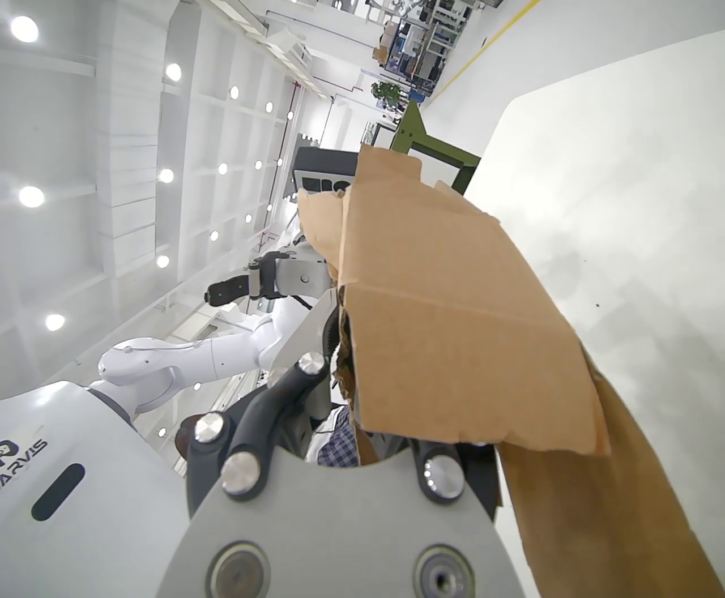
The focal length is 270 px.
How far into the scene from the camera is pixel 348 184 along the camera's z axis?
9.38 inches

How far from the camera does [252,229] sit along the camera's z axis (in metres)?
6.62

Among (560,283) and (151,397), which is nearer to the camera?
(560,283)

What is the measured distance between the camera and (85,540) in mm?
266

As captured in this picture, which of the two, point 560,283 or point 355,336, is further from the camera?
point 560,283

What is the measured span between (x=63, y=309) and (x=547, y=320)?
5084mm

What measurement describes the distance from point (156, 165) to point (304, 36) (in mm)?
3159

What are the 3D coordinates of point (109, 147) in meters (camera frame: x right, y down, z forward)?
(-3.195, -1.810, 3.259)

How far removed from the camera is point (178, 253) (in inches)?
183.09

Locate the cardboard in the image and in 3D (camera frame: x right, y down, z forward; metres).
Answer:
(454, 317), at (0.026, 0.008, 0.070)

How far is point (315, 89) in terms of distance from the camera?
5.80 m

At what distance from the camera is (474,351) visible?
6.7cm

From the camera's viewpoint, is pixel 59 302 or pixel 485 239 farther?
pixel 59 302

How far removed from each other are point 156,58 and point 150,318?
395.3 centimetres

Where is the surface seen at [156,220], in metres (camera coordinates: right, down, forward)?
(-3.313, -1.105, 4.350)

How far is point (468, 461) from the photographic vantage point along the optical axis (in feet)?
0.21

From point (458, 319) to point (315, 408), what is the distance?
0.167ft

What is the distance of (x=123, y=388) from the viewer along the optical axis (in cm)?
45.7
